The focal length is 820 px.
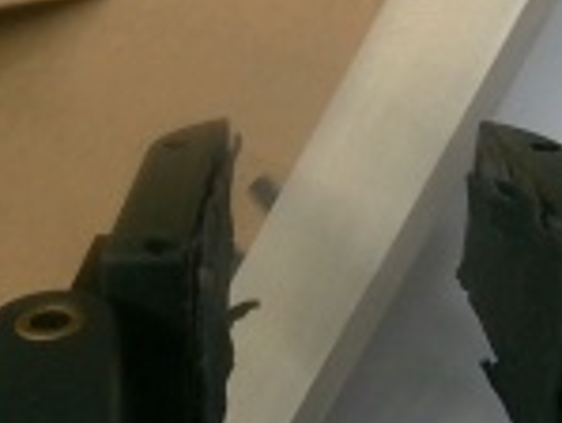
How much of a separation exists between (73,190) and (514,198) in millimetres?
102

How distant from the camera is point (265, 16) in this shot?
0.502ft

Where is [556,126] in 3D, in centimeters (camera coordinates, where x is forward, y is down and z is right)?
(21.5, -2.2, 7.2)

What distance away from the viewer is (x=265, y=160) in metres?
0.149

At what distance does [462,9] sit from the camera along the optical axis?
0.432 feet

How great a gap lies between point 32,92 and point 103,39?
0.021 meters

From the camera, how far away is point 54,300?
0.249 feet

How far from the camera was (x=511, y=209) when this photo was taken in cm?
9.3

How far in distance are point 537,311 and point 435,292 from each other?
0.112 metres

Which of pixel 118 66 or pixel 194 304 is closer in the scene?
pixel 194 304

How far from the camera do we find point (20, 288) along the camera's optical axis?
172 millimetres

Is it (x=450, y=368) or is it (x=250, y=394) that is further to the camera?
(x=450, y=368)

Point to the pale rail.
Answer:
(416, 100)

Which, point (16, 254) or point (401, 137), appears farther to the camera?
point (16, 254)

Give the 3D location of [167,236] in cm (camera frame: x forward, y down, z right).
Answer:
(7.9, 0.2, -1.1)

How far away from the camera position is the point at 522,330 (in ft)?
0.293

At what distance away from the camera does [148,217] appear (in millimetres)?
84
